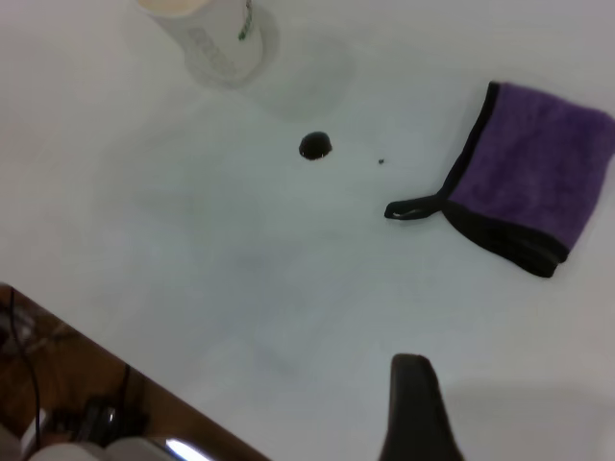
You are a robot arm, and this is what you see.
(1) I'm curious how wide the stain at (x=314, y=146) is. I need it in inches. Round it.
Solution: It measures about 1 in.
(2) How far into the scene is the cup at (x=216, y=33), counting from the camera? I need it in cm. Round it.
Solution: Estimated at 46 cm.
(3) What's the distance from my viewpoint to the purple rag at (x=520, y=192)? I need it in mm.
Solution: Depth: 436 mm.
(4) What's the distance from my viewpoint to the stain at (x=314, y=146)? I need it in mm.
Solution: Looks like 499 mm.
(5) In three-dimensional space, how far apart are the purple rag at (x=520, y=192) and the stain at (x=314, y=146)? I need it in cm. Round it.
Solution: It comes to 17 cm.
